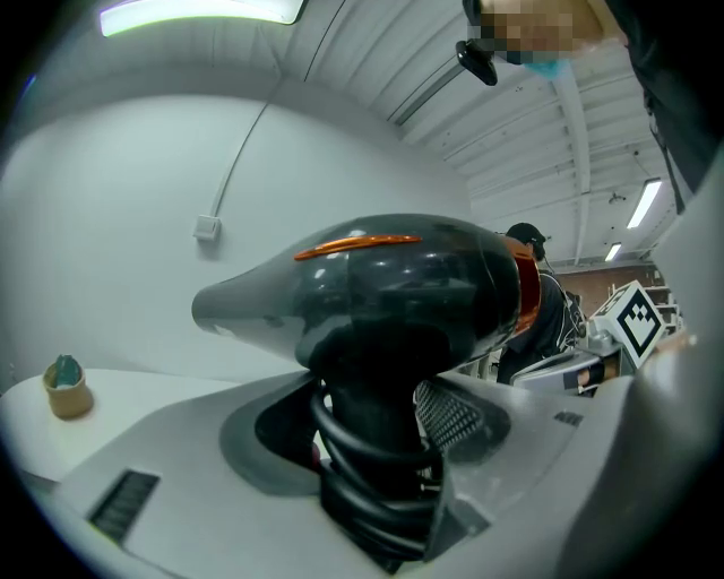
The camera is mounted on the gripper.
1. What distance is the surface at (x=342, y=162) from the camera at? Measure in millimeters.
The surface at (x=342, y=162) is at a depth of 845 millimeters.
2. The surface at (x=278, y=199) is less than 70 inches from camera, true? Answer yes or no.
yes
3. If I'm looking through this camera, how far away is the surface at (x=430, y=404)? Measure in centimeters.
The camera is separated from the surface at (x=430, y=404) by 9.1 centimeters.
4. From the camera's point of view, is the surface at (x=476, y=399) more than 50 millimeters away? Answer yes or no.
yes
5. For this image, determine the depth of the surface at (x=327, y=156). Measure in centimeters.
In this image, the depth of the surface at (x=327, y=156) is roughly 80.1 centimeters.
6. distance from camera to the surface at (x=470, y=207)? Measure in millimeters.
The depth of the surface at (x=470, y=207) is 1630 millimeters.
